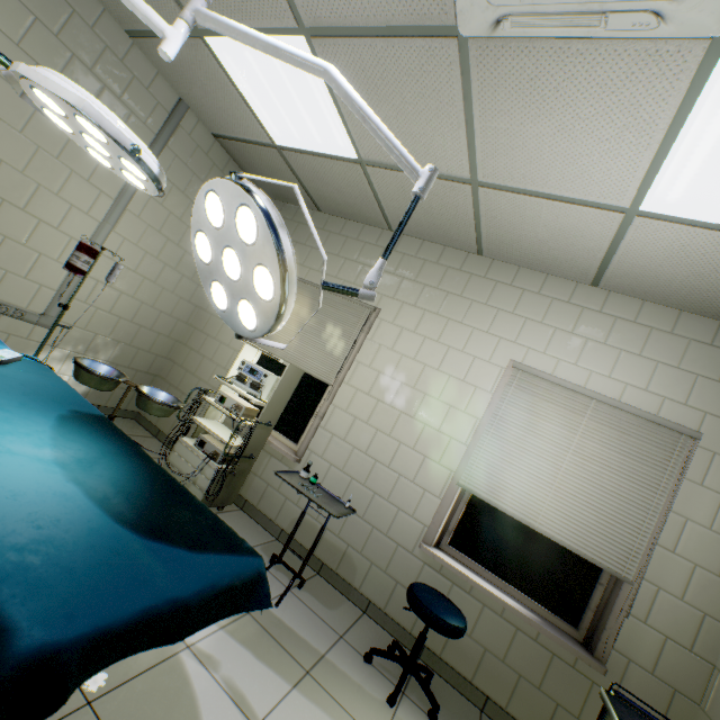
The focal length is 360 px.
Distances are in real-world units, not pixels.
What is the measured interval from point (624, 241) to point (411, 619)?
319 cm

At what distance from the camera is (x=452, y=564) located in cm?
279

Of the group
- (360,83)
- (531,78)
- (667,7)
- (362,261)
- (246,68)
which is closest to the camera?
(667,7)

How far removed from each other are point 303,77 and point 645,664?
4.51m

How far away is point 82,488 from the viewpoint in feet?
3.62

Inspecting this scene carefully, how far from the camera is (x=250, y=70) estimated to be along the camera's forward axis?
2.67 m

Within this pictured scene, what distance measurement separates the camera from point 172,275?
13.6ft

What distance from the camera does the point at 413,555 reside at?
2.97m

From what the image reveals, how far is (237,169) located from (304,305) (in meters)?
1.90

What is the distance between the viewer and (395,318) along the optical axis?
3633mm

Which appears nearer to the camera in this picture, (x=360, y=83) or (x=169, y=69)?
(x=360, y=83)

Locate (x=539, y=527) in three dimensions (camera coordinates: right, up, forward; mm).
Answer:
(1343, -1251, 2695)

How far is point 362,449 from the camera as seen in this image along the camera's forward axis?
3.37 meters

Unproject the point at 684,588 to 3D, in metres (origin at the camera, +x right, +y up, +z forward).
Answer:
(2.13, -1.50, 2.36)

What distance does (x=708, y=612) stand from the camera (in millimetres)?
2295

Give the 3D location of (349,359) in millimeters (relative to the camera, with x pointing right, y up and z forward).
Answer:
(-109, 6, 3658)

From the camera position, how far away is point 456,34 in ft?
5.74

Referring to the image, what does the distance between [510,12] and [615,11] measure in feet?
1.28

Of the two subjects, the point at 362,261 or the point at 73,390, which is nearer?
the point at 73,390

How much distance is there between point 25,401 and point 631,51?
2.84 meters

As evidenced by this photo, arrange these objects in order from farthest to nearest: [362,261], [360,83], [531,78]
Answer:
1. [362,261]
2. [360,83]
3. [531,78]

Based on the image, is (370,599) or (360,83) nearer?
(360,83)

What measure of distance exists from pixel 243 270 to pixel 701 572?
3.34m
